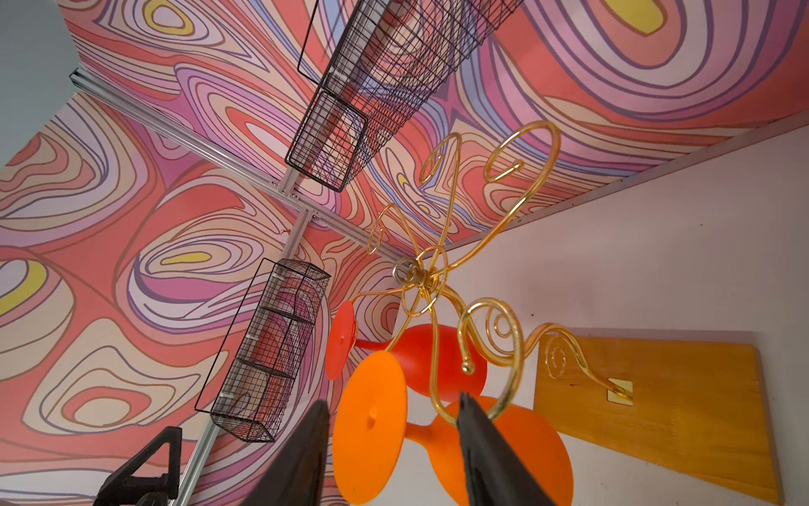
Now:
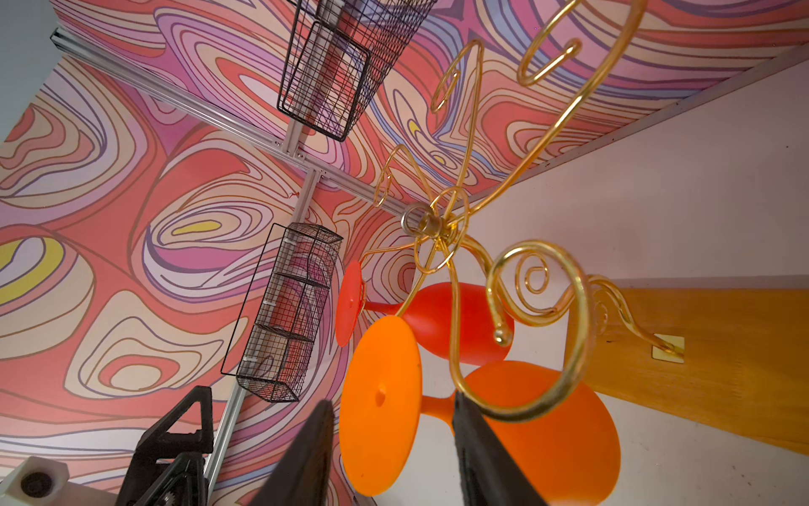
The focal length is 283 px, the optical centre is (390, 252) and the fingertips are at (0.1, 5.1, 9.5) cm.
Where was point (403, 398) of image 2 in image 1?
[391, 423]
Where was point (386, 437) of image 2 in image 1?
[376, 455]
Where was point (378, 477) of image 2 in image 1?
[367, 490]
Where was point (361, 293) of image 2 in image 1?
[353, 330]
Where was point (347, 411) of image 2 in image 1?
[340, 433]
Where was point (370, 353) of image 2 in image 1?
[363, 382]
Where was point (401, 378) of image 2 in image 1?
[390, 405]
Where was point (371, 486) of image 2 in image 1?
[361, 497]
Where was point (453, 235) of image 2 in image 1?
[435, 285]
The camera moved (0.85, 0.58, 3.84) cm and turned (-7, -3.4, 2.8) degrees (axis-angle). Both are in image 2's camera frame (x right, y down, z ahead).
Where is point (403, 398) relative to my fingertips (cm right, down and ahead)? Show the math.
In image 1: (391, 423)
Lens distortion: small, but non-square pixels can throw off triangulation
Depth by eye ≈ 13.1 cm
Right of the camera ≈ 0.6 cm
Down from the camera ≈ 6.3 cm
From the fingertips = (right, down, depth) − fingertips = (0.6, 6.3, 13.1) − (0.1, 5.1, 9.5) = (0.5, 1.2, 3.6) cm
Is that point where the fingertips would close? no
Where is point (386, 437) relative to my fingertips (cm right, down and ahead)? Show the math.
In image 1: (376, 455)
Lens distortion: small, but non-square pixels can throw off triangulation
Depth by eye ≈ 13.2 cm
Right of the camera ≈ -0.2 cm
Down from the camera ≈ 8.1 cm
From the fingertips = (right, down, depth) − fingertips = (-0.2, 8.1, 13.2) − (0.1, 5.1, 9.5) = (-0.3, 3.0, 3.7) cm
Is that point where the fingertips would close? no
